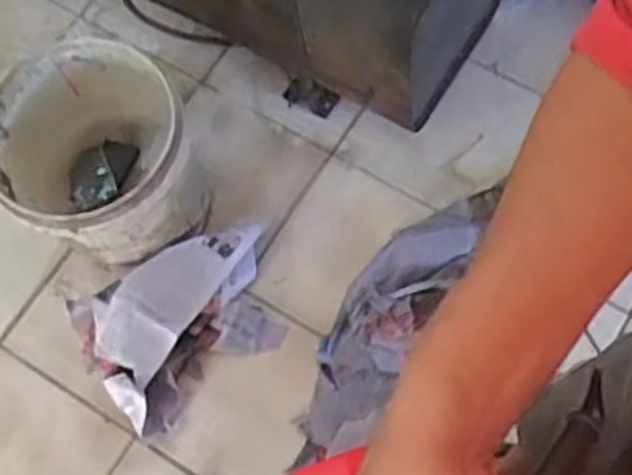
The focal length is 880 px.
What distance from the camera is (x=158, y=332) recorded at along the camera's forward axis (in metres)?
1.414

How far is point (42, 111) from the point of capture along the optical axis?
139.4 centimetres

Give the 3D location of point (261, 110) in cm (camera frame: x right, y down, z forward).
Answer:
(-9.9, -23.4, 162.5)

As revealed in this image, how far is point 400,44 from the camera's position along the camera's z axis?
131.3 centimetres

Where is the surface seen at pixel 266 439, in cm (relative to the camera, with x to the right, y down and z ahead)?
(-8.1, 33.0, 143.5)

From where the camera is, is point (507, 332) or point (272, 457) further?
point (272, 457)

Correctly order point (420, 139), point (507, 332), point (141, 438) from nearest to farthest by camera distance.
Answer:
point (507, 332)
point (141, 438)
point (420, 139)

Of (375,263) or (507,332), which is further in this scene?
(375,263)

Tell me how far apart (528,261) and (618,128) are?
7.5 centimetres

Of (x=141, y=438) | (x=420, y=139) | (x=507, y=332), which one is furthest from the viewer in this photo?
(x=420, y=139)

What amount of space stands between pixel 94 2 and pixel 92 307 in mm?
618

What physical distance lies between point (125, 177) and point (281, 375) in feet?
1.410

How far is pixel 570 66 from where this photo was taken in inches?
16.11

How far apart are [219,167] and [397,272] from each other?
0.377 metres

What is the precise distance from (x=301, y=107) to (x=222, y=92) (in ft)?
0.525

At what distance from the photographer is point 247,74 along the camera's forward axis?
1.669m

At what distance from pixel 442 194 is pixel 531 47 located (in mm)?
366

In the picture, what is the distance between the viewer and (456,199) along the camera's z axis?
5.033 feet

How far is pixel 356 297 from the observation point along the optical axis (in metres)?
1.469

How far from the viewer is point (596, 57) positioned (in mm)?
402

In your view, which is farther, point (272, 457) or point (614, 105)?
point (272, 457)

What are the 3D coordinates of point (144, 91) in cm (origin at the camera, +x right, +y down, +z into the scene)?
(-27.7, -23.7, 145.0)

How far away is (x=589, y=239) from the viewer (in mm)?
377
